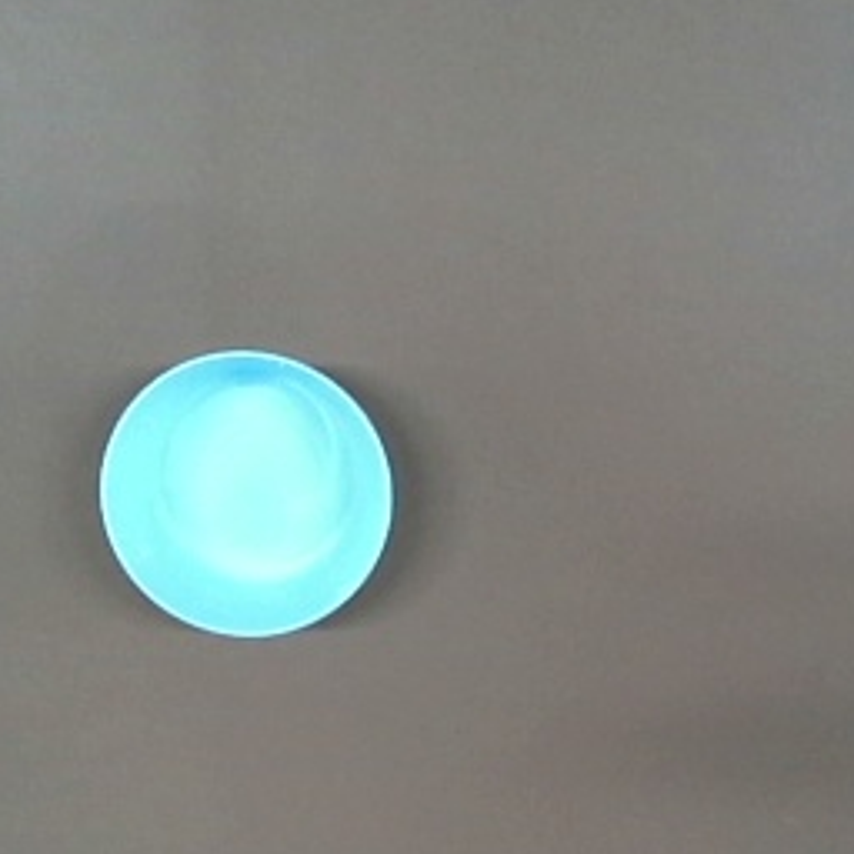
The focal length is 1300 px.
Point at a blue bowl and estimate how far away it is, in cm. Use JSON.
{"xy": [248, 498], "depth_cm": 57.8}
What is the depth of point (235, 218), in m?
0.547
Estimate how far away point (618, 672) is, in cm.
60.8
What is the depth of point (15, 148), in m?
0.536
